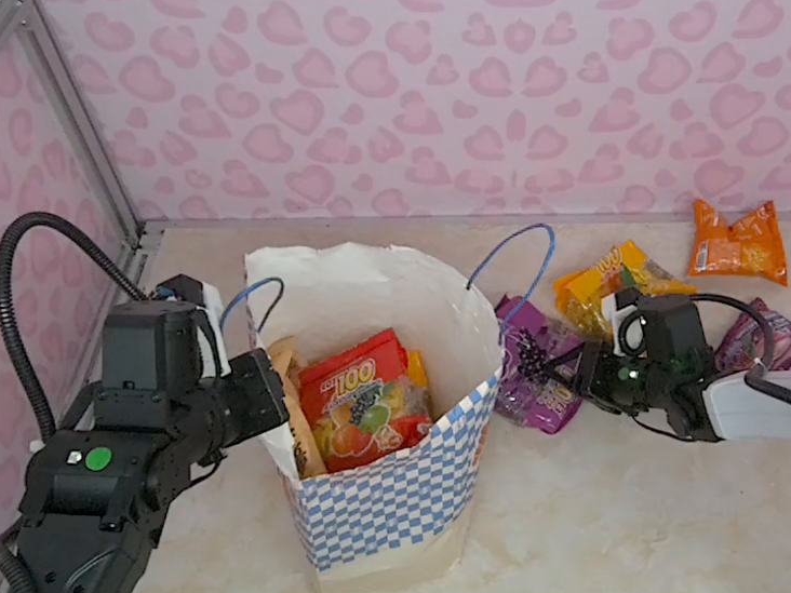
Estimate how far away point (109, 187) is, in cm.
117.1
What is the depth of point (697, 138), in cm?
116.1
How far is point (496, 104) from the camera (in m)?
1.103
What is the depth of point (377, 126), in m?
1.137
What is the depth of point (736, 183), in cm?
121.9
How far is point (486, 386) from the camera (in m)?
0.741
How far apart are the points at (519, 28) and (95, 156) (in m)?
0.609
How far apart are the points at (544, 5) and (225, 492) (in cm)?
70.5
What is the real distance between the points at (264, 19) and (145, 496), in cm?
69.3
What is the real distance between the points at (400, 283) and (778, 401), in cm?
42.6
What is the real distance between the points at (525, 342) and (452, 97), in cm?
35.7
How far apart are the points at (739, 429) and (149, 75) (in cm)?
84.4
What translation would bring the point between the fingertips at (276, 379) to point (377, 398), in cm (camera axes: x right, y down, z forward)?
8.5, 3.0, 9.3
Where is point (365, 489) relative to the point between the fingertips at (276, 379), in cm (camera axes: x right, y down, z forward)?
9.0, 9.4, -4.0
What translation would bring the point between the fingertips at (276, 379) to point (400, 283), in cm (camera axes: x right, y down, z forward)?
10.7, -9.2, 11.5
